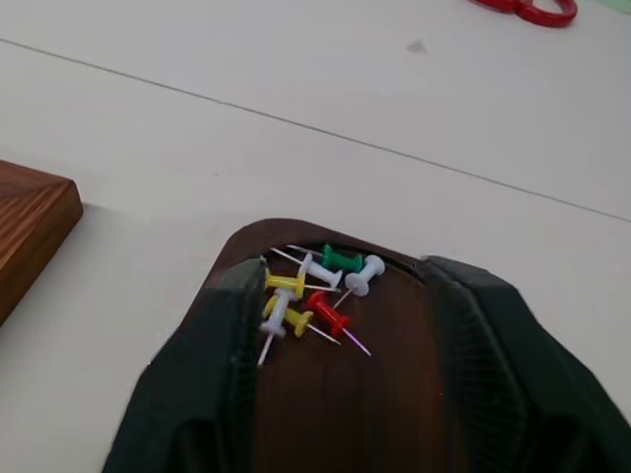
(1) How far does the tray located at <340, 421> sit from the pushpins located at <329, 316> in inches?
Solution: 1.3 in
(2) Give me the depth of the pushpins located at <329, 316>. Use inches.
Solution: 6.1 in
(3) What's the distance from my viewpoint to point <98, 206> in inches?
Solution: 6.7 in
(4) Depth to the tray located at <340, 421>, please. Use inches.
Solution: 5.3 in
